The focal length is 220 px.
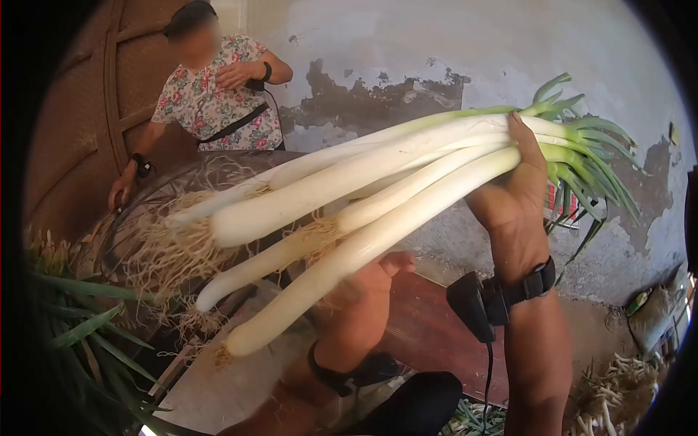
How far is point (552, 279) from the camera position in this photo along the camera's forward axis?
5.72 inches

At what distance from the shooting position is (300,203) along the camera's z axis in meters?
0.093

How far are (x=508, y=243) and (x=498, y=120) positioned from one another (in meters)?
0.107

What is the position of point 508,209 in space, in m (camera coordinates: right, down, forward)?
(0.123, -0.010, 0.161)

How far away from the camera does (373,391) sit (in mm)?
646

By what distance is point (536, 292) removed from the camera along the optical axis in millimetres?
144

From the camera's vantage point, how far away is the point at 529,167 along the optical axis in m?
0.150

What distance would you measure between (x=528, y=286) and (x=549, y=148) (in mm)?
156

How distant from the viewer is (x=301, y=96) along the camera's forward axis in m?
1.048

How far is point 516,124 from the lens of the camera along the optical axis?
0.152 meters

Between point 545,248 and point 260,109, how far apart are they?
965 mm

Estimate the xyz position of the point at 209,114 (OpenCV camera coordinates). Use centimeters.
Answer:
(-55.6, -38.9, 60.2)

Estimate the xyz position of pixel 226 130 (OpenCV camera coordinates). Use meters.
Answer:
(-0.507, -0.336, 0.669)

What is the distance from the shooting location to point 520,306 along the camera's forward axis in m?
0.152

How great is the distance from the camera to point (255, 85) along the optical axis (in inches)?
23.54
